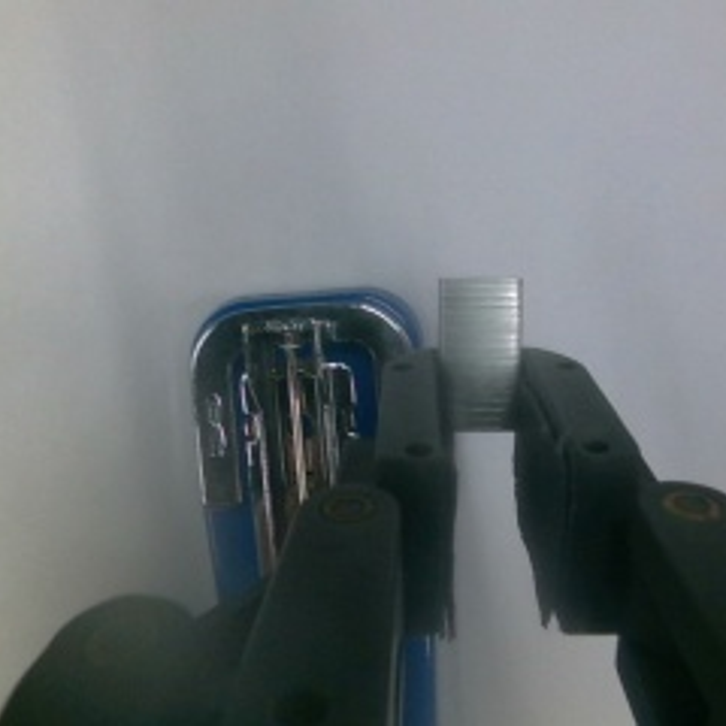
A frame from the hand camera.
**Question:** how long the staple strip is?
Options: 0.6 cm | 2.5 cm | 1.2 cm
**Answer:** 2.5 cm

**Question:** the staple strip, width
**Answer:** 1.3 cm

